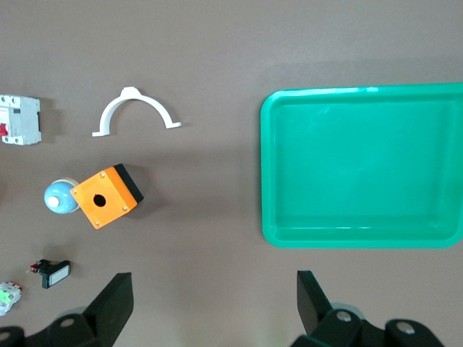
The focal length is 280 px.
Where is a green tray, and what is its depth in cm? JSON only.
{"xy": [362, 162], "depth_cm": 46.6}
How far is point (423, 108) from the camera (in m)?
0.438
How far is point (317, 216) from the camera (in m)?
0.494
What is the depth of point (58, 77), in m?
0.472
